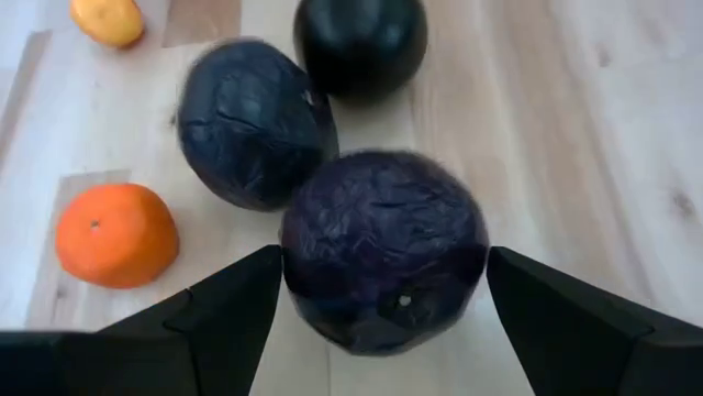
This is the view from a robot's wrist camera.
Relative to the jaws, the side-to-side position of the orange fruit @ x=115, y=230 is 9.8 centimetres left.
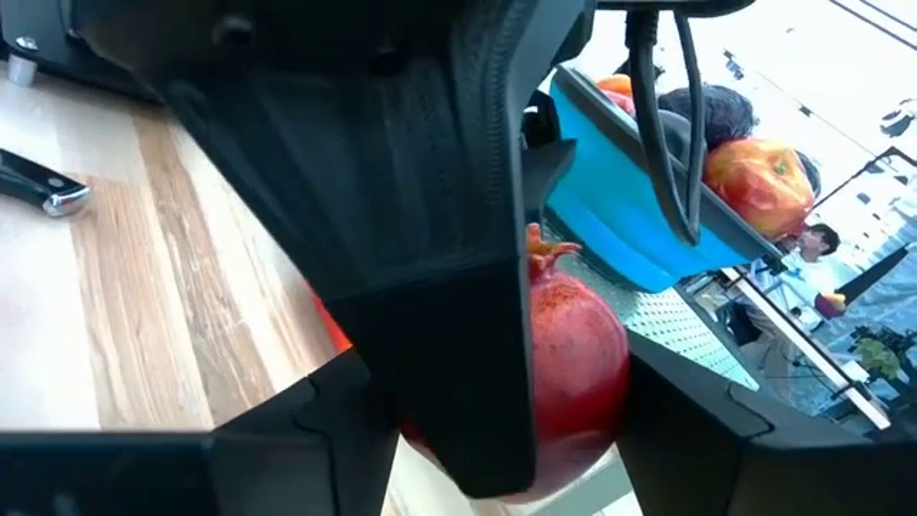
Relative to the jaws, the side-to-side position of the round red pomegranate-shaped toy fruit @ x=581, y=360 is 1.0 centimetres right.
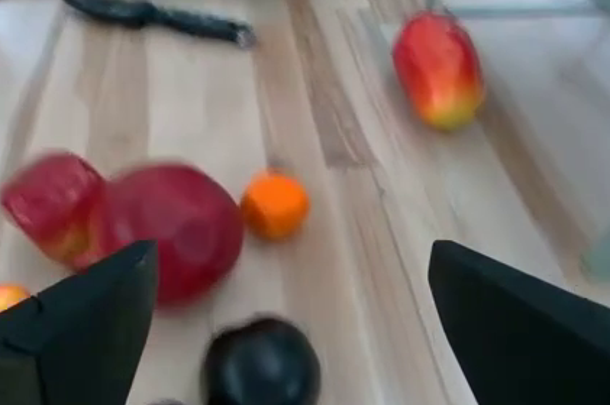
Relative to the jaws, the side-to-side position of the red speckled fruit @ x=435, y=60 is 12.5 centimetres right.
